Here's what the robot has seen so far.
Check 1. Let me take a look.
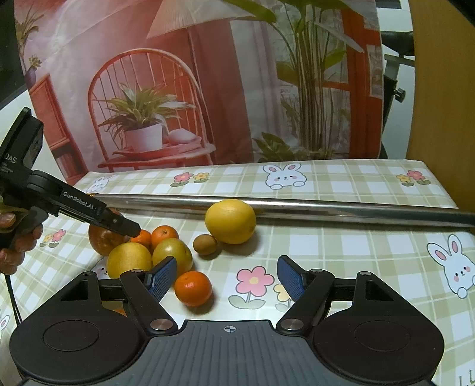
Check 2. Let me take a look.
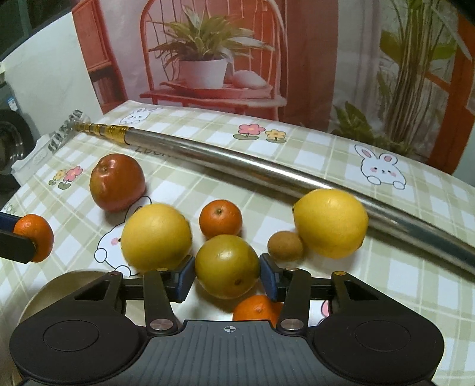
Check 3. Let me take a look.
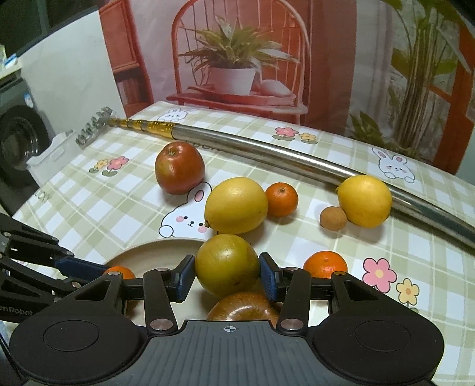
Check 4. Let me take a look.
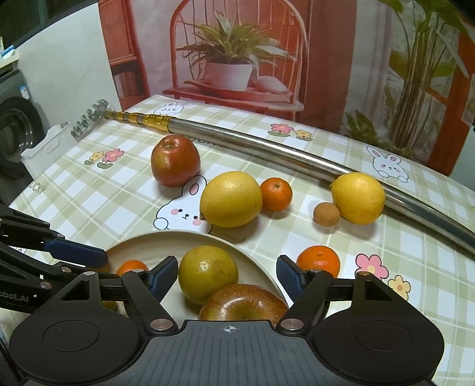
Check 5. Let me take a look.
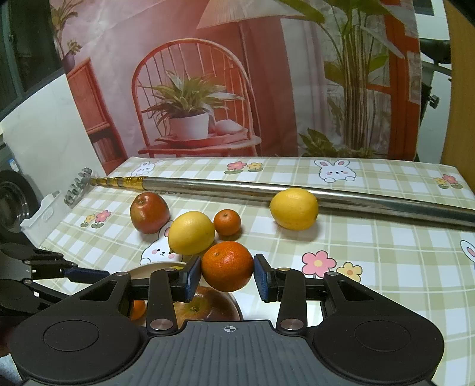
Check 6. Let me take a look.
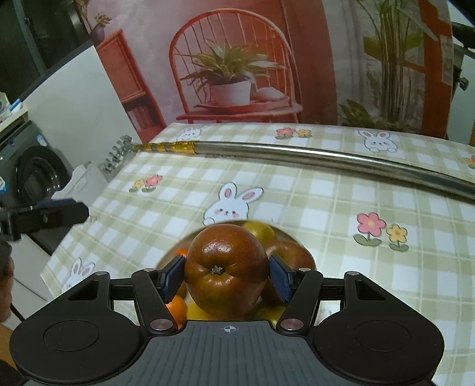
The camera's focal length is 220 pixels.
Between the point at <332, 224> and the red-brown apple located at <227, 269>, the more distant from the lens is the point at <332, 224>.
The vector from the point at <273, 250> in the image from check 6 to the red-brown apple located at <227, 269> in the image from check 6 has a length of 9.4 centimetres.
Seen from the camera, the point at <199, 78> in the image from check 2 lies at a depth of 51.8 centimetres.
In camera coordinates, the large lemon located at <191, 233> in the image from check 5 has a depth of 26.2 centimetres.
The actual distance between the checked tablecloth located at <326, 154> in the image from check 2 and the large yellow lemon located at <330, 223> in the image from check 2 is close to 15.8 centimetres.
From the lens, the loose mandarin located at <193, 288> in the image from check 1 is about 20.3 centimetres away.
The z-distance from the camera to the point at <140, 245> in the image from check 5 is 32.7 centimetres.
